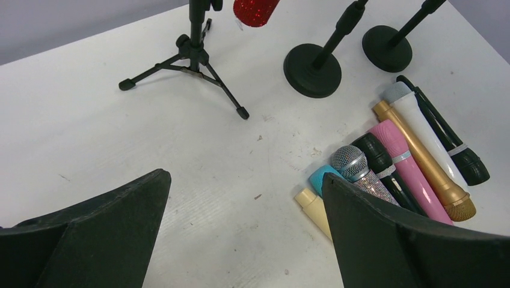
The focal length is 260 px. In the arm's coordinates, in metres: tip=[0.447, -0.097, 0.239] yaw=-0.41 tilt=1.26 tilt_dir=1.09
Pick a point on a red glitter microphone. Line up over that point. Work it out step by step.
Red glitter microphone: at (254, 14)
Spot straight below the gripper: (212, 217)
Offset right in the picture ~ 0.014 m
Offset up in the picture ~ 0.169 m
Picture right, in the arm's axes = (cos(yaw), sin(yaw)) = (cos(-0.41), sin(-0.41)) = (0.917, -0.399)
Picture up, in the arm's axes = (-sin(yaw), cos(yaw)) = (0.399, 0.917)
Move = offset right * picture right + offset up * picture up = 0.014 * (0.917, -0.399) + 0.169 * (0.399, 0.917) = (0.080, 0.149) m
Target = tip + move = (0.447, -0.097) + (0.080, 0.149) = (0.527, 0.052) m
Distance to move = sqrt(0.080**2 + 0.149**2) = 0.169 m
Lined up before moving (within 0.02 m)? 0.169 >= 0.02, so no
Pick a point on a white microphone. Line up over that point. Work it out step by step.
White microphone: at (397, 95)
Spot straight below the gripper: (212, 217)
Offset right in the picture ~ 0.311 m
Offset up in the picture ~ 0.216 m
Picture right, in the arm's axes = (cos(yaw), sin(yaw)) = (cos(-0.41), sin(-0.41)) = (0.917, -0.399)
Picture up, in the arm's axes = (-sin(yaw), cos(yaw)) = (0.399, 0.917)
Move = offset right * picture right + offset up * picture up = 0.311 * (0.917, -0.399) + 0.216 * (0.399, 0.917) = (0.371, 0.074) m
Target = tip + move = (0.447, -0.097) + (0.371, 0.074) = (0.818, -0.023) m
Distance to move = sqrt(0.371**2 + 0.074**2) = 0.378 m
Lined up before moving (within 0.02 m)? 0.378 >= 0.02, so no
